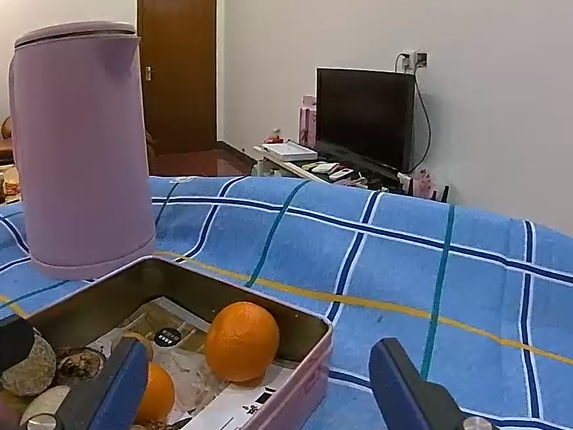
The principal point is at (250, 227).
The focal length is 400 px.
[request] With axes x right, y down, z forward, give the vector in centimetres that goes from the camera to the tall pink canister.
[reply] (-14.8, -12.4, 29.0)
